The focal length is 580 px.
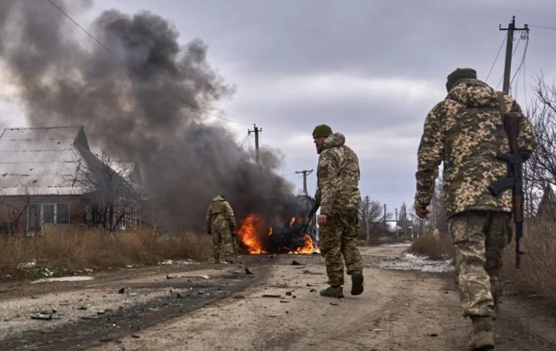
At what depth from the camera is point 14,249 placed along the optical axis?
10159 millimetres

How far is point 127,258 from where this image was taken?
13.1 m

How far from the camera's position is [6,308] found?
547cm

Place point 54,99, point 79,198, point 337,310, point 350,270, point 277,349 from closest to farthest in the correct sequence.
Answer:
1. point 277,349
2. point 337,310
3. point 350,270
4. point 54,99
5. point 79,198

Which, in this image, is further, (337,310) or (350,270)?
(350,270)

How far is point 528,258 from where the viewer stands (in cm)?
731

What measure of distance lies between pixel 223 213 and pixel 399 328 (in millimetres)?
10651

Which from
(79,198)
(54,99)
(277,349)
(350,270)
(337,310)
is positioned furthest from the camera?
(79,198)

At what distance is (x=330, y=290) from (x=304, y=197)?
1846 centimetres

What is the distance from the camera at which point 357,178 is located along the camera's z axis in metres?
7.01

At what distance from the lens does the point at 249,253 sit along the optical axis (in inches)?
937

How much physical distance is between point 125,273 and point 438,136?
24.8 ft

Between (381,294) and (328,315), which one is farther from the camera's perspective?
(381,294)

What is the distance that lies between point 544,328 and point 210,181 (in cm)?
2135

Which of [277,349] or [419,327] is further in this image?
[419,327]

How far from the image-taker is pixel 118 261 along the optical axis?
1237cm

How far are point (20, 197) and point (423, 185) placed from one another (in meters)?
27.4

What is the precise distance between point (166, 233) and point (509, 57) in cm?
1328

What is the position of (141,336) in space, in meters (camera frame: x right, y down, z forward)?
(-0.94, 1.10, 4.00)

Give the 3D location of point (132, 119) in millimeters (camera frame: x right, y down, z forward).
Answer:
(-6342, -2442, 25475)

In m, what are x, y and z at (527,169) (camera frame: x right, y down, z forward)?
(4.79, -0.12, 11.15)

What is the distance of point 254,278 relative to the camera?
9.24m

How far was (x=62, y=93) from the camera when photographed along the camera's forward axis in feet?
77.8
